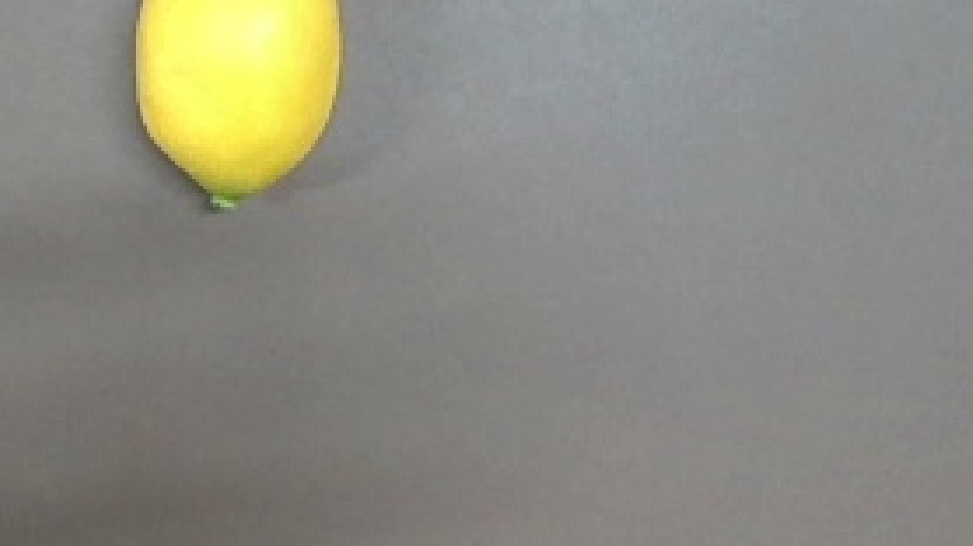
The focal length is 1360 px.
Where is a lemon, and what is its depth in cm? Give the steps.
Position in the image: (243, 47)
Opposite edges: (138, 57), (341, 57)
Size in pixels = 341 - 138 = 203 px
True size ≈ 6.2 cm
Depth = focal length * true size / size in pixels = 1360 * 6.2 / 203 = 41.5 cm
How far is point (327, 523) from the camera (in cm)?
49.5
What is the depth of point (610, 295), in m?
0.480
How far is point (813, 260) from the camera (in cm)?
47.9
